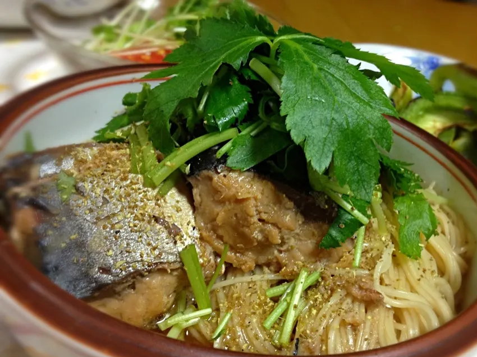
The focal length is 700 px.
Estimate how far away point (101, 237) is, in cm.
20.0
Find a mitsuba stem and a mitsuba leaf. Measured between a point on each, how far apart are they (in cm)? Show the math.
Mitsuba stem: pixel (188, 153), depth ≈ 20.7 cm
Mitsuba leaf: pixel (330, 107), depth ≈ 19.6 cm
Difference across the image ≈ 4.3 cm
Depth difference = 20.7 - 19.6 = 1.1 cm
Distance = sqrt(difference across the image^2 + depth difference^2) = sqrt(4.3^2 + 1.1^2) = 4.4 cm
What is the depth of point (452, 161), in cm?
23.7
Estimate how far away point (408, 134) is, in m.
0.25
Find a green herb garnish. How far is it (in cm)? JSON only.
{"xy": [292, 309], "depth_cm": 20.7}
